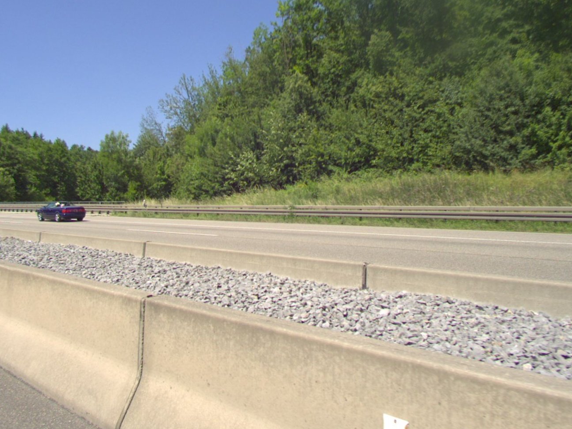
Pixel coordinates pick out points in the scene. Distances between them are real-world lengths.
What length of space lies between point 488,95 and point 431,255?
1813 cm

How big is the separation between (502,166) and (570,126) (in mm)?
3538

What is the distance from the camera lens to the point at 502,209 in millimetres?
19063

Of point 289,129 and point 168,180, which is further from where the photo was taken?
point 168,180

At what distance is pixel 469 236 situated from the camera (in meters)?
15.6

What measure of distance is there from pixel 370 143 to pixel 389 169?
88.8 inches

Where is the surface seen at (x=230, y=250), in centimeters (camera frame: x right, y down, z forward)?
(-153, 94, 1199)

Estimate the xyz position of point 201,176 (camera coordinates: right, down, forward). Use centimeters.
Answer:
(-787, -343, 4038)

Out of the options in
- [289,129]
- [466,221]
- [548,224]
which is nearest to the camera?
[548,224]

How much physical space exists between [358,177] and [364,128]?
3604mm

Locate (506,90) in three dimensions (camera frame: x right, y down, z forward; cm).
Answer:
(1187, -655, 2500)

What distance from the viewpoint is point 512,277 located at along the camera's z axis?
802cm

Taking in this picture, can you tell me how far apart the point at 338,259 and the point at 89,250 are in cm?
542

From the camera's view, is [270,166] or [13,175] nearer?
[270,166]

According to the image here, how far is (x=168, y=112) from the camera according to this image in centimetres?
5603

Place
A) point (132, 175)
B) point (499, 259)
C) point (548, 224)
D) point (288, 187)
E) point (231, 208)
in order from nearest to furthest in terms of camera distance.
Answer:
point (499, 259) < point (548, 224) < point (231, 208) < point (288, 187) < point (132, 175)

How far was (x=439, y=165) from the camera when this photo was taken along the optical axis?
93.0ft

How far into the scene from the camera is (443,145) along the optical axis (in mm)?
27758

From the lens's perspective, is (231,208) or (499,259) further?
(231,208)

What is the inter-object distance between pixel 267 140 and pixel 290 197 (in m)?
6.73

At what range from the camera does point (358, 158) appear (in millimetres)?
30812

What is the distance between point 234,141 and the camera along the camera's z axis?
36.9 metres

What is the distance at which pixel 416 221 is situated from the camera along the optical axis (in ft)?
68.5
